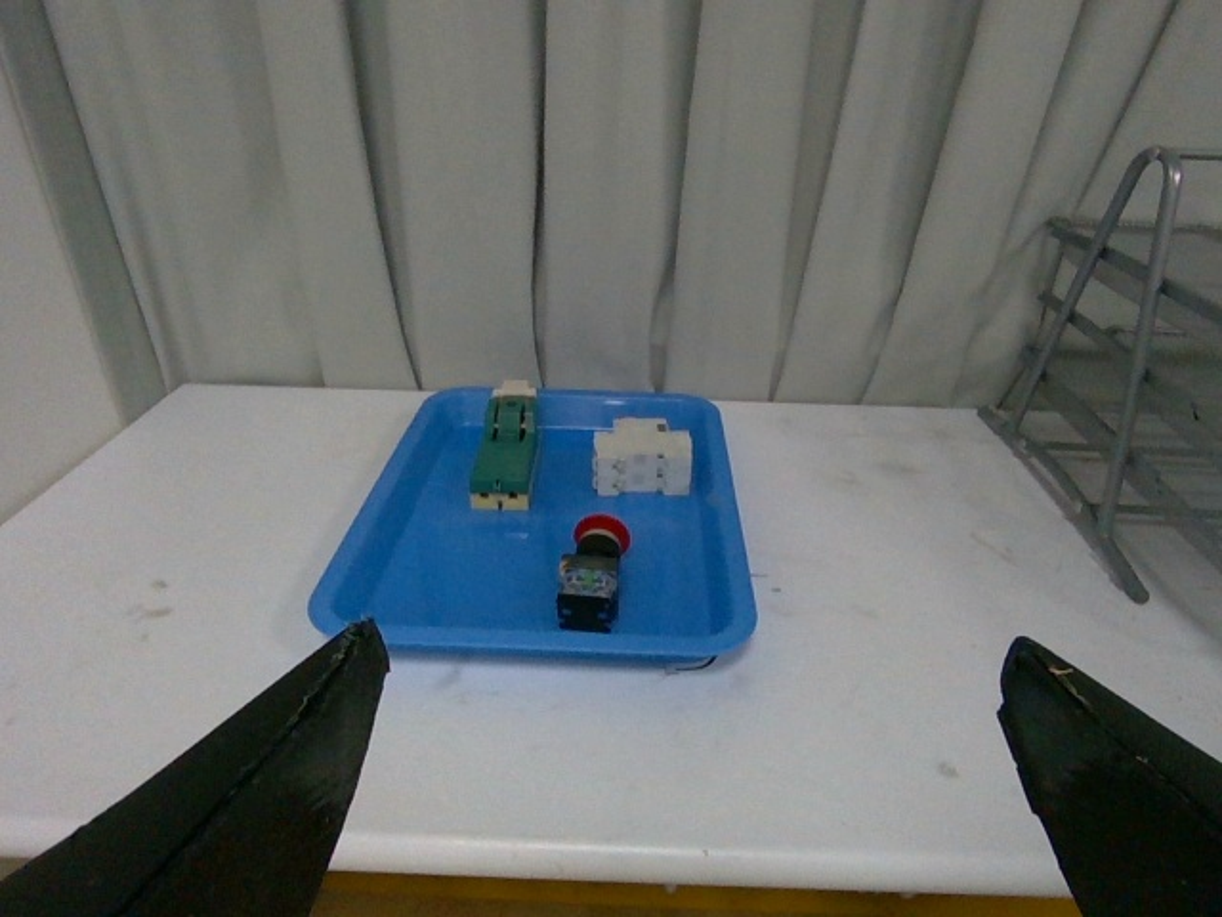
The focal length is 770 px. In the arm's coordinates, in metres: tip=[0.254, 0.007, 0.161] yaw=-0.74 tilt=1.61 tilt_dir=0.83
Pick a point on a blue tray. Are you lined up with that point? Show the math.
Blue tray: pixel (442, 575)
Going straight down, the gripper lands: below the picture
Error right in the picture ≈ -0.116 m
Error up in the picture ≈ 0.342 m
Picture right, in the arm's axes = (cos(yaw), sin(yaw)) = (cos(-0.74), sin(-0.74)) = (0.738, -0.674)
Picture up, in the arm's axes = (-sin(yaw), cos(yaw)) = (0.674, 0.738)
Move = error right · picture right + error up · picture up = -0.116 · (0.738, -0.674) + 0.342 · (0.674, 0.738) = (0.145, 0.331) m
New position = tip + move = (0.254, 0.007) + (0.145, 0.331) = (0.399, 0.338) m
Length of the move = √(0.145² + 0.331²) = 0.361 m
Lined up (within 0.02 m)? 0.361 ≥ 0.02, so no
